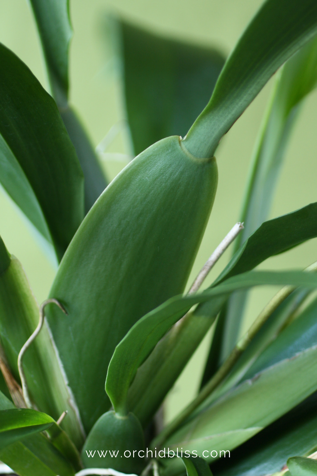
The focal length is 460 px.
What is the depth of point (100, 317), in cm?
13.7
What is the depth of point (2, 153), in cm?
13.9
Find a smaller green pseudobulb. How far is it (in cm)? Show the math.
Location: (115, 444)
Endpoints: (83, 449), (144, 439)
Apparent size = sqrt((144 - 83)^2 + (449 - 439)^2) = 62 px
True size: about 1.9 cm
Distance = focal length * true size / apparent size = 460 * 1.9 / 62 = 14.1 cm
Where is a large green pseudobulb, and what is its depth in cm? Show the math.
Location: (127, 261)
Endpoints: (70, 385), (182, 145)
Apparent size = sqrt((182 - 70)^2 + (385 - 145)^2) = 265 px
True size: about 7.6 cm
Distance = focal length * true size / apparent size = 460 * 7.6 / 265 = 13.2 cm
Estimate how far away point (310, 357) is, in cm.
14.1
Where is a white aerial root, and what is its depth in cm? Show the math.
Location: (29, 344)
Endpoints: (27, 406), (48, 299)
Apparent size = sqrt((48 - 27)^2 + (406 - 299)^2) = 109 px
True size: about 3.3 cm
Distance = focal length * true size / apparent size = 460 * 3.3 / 109 = 13.9 cm
